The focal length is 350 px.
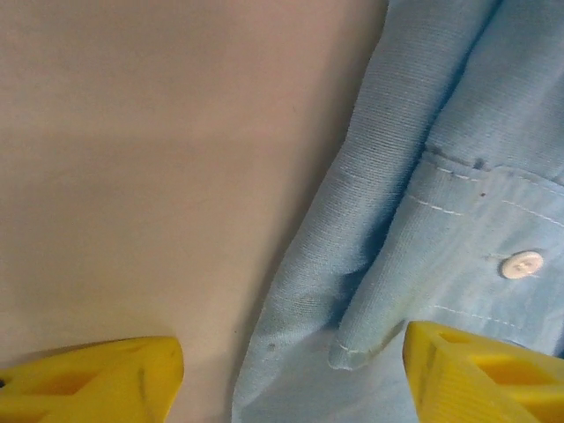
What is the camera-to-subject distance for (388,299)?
3.04 inches

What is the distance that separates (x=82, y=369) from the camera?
71 millimetres

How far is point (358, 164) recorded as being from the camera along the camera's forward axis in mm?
68

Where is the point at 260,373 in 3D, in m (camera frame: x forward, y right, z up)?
(0.093, -0.006, -0.044)

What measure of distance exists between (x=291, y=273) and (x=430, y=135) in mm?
41

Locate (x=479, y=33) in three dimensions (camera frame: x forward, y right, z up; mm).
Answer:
(64, 37, 33)

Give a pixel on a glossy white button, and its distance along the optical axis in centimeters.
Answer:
(521, 263), 10.3 centimeters

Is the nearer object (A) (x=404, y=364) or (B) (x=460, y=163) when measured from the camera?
(B) (x=460, y=163)

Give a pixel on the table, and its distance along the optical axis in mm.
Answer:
[132, 132], 59 mm

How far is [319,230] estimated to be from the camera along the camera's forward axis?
2.92 inches

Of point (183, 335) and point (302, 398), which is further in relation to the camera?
point (302, 398)

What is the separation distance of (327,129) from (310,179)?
0.01m

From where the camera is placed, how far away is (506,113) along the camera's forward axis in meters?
0.06

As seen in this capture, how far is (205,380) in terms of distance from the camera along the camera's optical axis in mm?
90

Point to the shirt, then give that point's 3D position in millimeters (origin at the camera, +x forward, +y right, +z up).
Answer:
[441,132], at (65, 30, 15)

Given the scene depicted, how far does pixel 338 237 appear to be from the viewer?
0.07 metres

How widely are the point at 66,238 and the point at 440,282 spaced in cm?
8.9

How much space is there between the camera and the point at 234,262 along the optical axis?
0.254 feet
